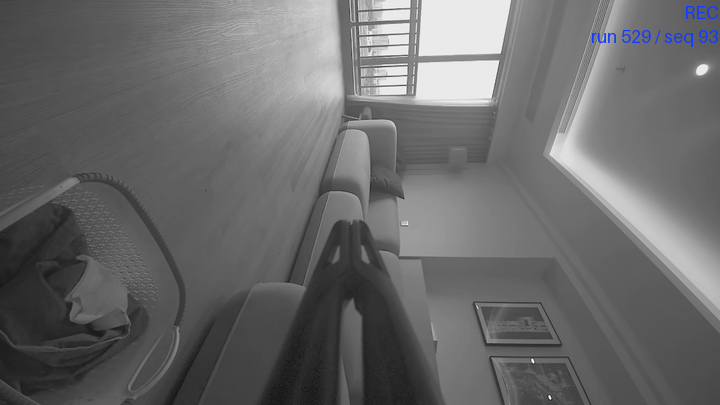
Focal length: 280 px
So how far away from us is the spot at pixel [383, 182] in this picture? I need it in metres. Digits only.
2.89
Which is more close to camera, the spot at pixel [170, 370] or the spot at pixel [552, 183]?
spot at pixel [170, 370]
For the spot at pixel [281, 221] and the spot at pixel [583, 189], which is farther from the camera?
spot at pixel [583, 189]
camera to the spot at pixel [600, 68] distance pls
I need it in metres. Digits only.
2.80
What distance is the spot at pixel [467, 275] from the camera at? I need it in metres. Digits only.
2.87
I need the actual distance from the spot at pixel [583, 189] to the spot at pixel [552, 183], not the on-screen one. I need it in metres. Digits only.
0.45
